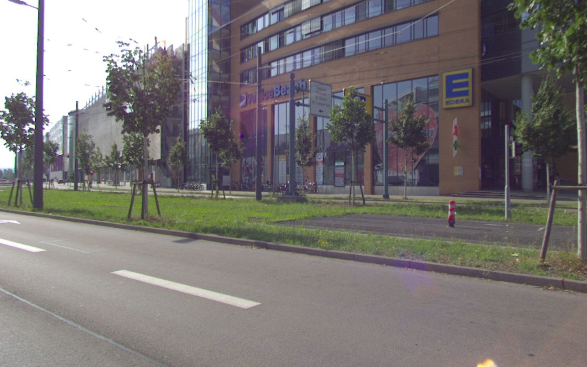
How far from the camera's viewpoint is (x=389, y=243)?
9720 millimetres

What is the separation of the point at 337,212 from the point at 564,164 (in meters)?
57.0

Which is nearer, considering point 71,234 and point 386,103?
point 71,234

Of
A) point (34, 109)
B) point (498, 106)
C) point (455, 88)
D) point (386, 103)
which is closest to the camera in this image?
point (34, 109)

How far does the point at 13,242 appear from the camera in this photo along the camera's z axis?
1020 centimetres

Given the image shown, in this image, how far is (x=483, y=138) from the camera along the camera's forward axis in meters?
43.0

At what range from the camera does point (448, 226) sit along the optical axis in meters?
14.9

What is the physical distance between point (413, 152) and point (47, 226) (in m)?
27.0

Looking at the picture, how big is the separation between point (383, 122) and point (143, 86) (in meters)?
24.6

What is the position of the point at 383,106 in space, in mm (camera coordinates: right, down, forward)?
(7095, -5860, 35880)

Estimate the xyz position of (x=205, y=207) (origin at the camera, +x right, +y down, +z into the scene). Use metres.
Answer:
(-4.84, 1.29, 25.04)

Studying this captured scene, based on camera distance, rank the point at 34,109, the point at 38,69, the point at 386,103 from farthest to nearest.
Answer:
1. the point at 386,103
2. the point at 34,109
3. the point at 38,69

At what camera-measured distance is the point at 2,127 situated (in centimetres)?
2122

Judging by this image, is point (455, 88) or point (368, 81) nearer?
point (455, 88)

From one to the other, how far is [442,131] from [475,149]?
10.1ft

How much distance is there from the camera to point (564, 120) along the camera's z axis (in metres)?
27.6

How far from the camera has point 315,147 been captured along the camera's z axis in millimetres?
49843

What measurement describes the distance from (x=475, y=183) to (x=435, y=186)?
301 inches

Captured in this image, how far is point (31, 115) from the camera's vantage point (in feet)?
72.3

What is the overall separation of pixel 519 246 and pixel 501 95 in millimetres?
42223

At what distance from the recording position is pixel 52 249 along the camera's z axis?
364 inches

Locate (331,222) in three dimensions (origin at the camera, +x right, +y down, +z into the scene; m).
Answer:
(1.35, 1.34, 16.24)

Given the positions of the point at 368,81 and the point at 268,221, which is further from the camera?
the point at 368,81
